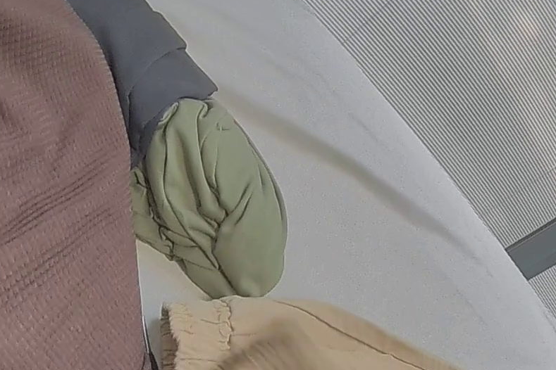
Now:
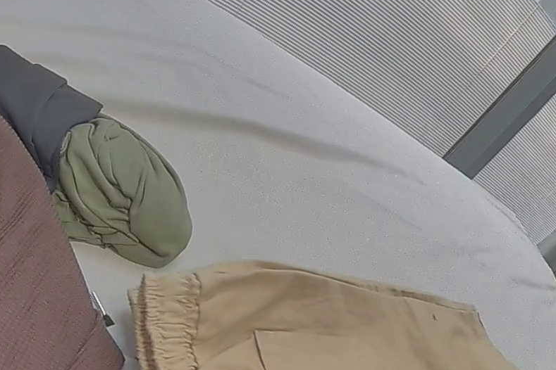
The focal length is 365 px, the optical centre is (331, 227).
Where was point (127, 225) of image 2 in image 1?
[211, 243]
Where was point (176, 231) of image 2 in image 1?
[266, 269]
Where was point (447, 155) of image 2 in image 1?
[508, 250]
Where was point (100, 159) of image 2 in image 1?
[204, 149]
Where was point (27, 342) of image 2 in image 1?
out of view
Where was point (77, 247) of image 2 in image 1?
[141, 252]
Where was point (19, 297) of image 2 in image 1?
[42, 310]
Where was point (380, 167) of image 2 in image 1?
[458, 247]
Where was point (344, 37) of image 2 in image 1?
[444, 104]
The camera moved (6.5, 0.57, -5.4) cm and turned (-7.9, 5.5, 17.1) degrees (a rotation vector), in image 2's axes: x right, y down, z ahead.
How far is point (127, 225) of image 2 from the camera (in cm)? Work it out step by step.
In image 1: (211, 243)
Lens distortion: too large to triangulate
Estimated depth ≈ 24.2 cm
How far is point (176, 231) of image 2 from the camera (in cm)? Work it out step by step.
In image 1: (266, 269)
Lens distortion: too large to triangulate
Estimated depth ≈ 26.6 cm
